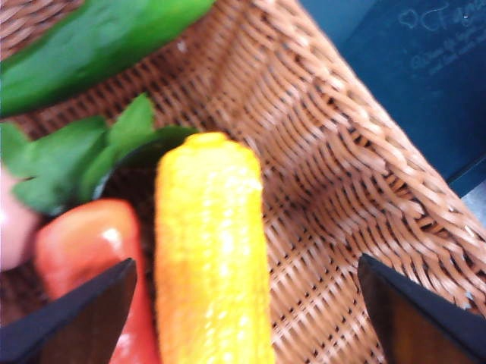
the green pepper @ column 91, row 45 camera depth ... 149 millimetres
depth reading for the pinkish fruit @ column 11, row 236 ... 139 millimetres
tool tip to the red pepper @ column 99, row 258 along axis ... 7 millimetres
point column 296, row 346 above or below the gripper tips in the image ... below
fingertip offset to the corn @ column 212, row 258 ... left by 14 millimetres, up by 1 millimetre, forward by 3 millimetres
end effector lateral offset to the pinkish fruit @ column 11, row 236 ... left by 96 millimetres
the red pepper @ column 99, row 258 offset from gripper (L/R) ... left by 57 millimetres
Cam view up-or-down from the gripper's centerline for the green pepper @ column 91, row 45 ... up
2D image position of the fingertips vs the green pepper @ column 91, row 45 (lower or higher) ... lower
